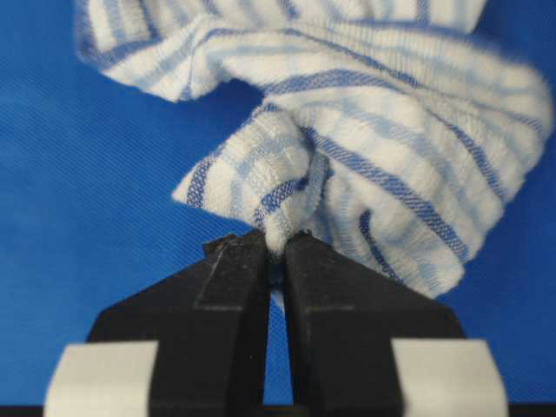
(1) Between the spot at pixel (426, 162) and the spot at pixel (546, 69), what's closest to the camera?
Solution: the spot at pixel (426, 162)
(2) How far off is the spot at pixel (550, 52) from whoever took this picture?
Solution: 0.223 meters
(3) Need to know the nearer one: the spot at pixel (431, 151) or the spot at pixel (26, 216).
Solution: the spot at pixel (431, 151)
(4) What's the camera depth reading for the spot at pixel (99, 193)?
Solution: 0.216 meters
